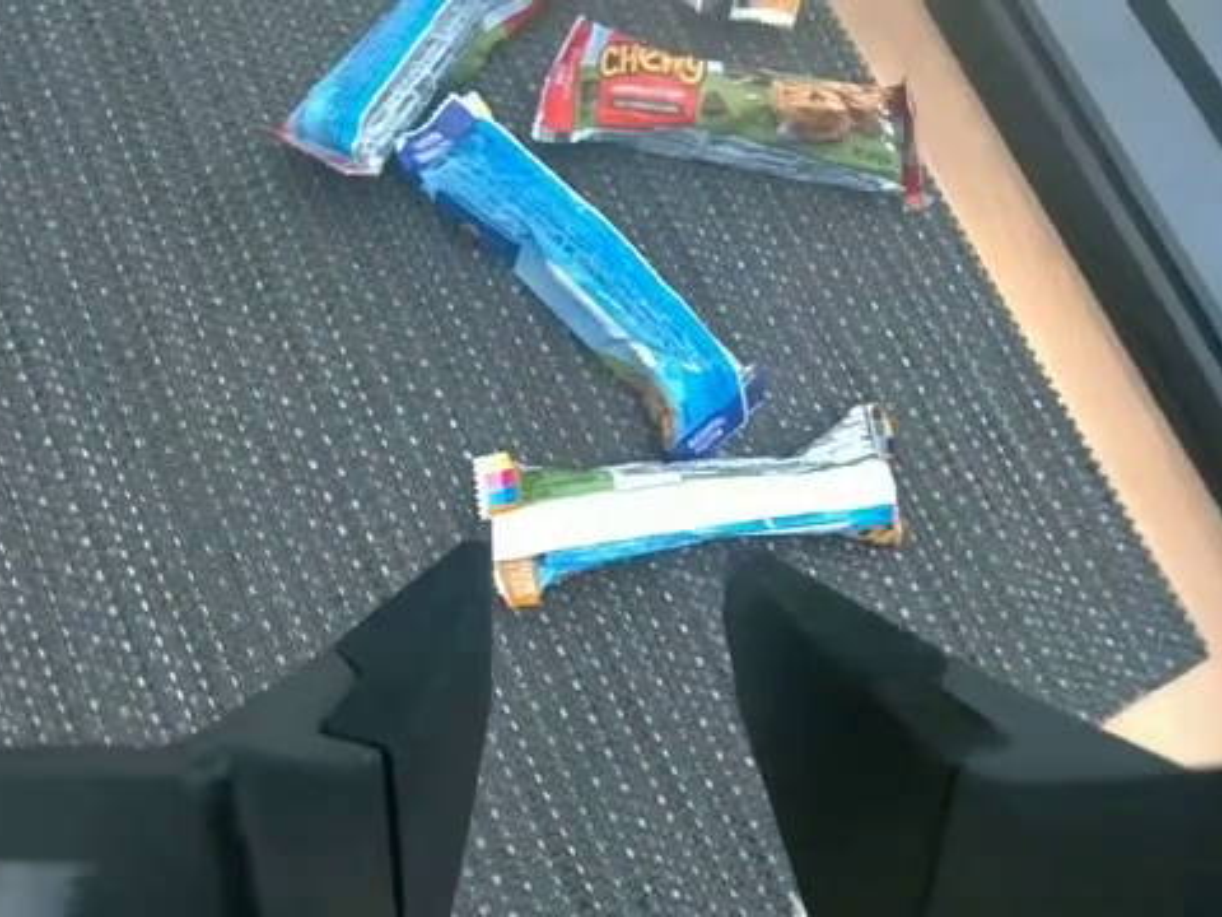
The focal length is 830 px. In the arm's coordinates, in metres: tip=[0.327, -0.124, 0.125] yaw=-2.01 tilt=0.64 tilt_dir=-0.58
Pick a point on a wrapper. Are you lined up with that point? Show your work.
Wrapper: at (579, 520)
Going straight down, the gripper lands at: (519, 647)
Offset right in the picture ≈ 0.013 m
Offset up in the picture ≈ 0.033 m
Picture right, in the arm's axes = (cos(yaw), sin(yaw)) = (cos(-2.01), sin(-2.01)) = (-0.425, -0.905)
Picture up, in the arm's axes = (-sin(yaw), cos(yaw)) = (0.905, -0.425)
Move = offset right × picture right + offset up × picture up = 0.013 × (-0.425, -0.905) + 0.033 × (0.905, -0.425) = (0.024, -0.026) m
Target = tip + move = (0.327, -0.124) + (0.024, -0.026) = (0.351, -0.150) m
Length of the move = √(0.024² + (-0.026)²) = 0.035 m
Lined up (within 0.02 m)? 0.035 ≥ 0.02, so no
